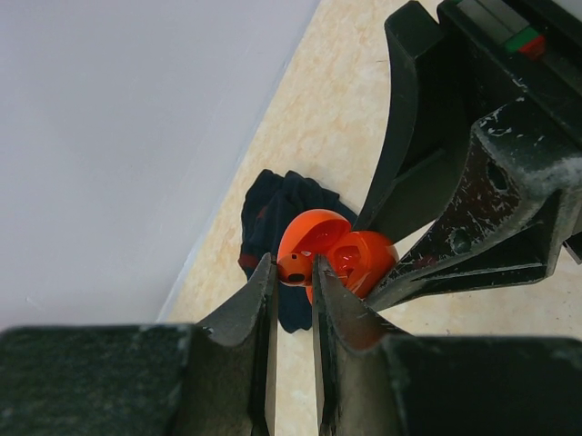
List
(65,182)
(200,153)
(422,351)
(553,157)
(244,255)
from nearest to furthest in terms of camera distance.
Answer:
(422,351) < (553,157) < (244,255) < (65,182) < (200,153)

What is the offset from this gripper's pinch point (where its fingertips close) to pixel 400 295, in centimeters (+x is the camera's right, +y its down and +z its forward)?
(4.6, 1.5, 1.0)

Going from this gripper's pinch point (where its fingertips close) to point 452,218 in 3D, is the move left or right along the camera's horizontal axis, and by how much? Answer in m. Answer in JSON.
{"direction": "right", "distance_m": 0.048}

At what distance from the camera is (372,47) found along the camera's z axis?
0.547 meters

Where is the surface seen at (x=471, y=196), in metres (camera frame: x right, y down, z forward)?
(0.048, -0.006, 0.096)

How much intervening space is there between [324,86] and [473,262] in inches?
20.87

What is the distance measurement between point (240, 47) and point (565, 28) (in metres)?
0.662

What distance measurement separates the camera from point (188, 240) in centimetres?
75.7

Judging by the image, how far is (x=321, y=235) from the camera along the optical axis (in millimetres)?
152

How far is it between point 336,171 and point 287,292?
19.1 cm

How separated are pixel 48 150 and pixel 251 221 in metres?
0.339

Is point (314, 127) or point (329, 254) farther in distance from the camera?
point (314, 127)

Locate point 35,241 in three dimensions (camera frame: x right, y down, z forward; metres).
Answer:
(-0.439, 0.038, 0.593)

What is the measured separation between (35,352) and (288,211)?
42.8cm

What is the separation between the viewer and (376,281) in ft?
0.500

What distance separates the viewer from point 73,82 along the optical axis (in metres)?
0.535

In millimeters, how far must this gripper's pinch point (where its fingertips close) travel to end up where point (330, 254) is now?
16

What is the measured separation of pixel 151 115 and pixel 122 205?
6.83 inches

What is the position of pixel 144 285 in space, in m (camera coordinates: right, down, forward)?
(-0.318, 0.141, 0.742)

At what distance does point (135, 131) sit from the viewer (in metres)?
0.613

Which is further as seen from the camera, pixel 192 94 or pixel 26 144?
pixel 192 94

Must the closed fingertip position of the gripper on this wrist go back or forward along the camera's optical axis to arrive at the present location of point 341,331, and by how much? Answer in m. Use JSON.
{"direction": "back", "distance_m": 0.076}

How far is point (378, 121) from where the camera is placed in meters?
0.495

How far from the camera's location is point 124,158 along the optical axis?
24.45 inches

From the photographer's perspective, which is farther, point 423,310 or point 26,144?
point 26,144

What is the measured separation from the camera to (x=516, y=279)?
0.463 ft

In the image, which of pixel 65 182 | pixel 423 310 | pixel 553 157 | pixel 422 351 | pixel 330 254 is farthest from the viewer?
pixel 65 182
